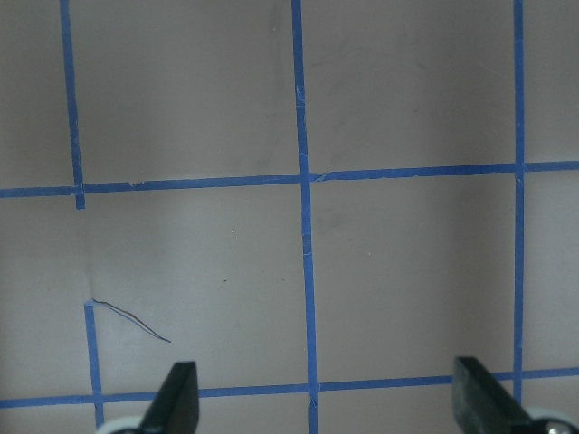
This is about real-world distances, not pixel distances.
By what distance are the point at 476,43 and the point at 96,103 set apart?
41.4 cm

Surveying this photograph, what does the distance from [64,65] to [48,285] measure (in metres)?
0.240

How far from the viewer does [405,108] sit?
456mm

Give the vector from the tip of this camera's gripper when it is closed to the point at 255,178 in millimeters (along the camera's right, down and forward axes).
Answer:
(-54, -99, 300)

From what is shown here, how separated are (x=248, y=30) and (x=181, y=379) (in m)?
0.399

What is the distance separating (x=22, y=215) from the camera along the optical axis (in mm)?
456

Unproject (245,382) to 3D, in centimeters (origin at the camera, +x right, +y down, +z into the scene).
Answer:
(-5.7, 19.5, 48.1)

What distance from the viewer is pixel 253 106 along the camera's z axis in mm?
451

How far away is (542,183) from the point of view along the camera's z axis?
0.467m

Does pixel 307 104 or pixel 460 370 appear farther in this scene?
pixel 307 104

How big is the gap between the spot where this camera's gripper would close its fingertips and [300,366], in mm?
342

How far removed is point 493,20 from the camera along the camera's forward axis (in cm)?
44.9

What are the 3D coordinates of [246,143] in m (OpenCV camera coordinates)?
(-0.053, -0.077, 0.455)

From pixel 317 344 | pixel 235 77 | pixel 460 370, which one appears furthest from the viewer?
pixel 317 344

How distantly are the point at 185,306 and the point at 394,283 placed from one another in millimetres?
238

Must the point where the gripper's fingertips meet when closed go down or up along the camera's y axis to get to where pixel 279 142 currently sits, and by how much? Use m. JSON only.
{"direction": "up", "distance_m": 0.138}

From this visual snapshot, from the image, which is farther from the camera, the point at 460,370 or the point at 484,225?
the point at 484,225

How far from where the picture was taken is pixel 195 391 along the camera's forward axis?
0.144m

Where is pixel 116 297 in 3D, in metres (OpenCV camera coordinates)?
(-0.200, 0.093, 0.468)

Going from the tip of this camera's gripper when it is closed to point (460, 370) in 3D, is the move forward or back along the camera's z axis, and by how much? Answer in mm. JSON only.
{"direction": "back", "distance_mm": 22}

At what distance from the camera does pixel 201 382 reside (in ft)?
1.574

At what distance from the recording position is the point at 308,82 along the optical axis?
0.450 metres

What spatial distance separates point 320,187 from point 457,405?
1.099ft

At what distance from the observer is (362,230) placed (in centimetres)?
46.8

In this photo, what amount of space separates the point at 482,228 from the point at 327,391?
25.8 centimetres

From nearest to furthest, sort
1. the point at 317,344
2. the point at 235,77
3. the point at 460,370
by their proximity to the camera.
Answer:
the point at 460,370 → the point at 235,77 → the point at 317,344

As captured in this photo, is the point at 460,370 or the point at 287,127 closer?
the point at 460,370
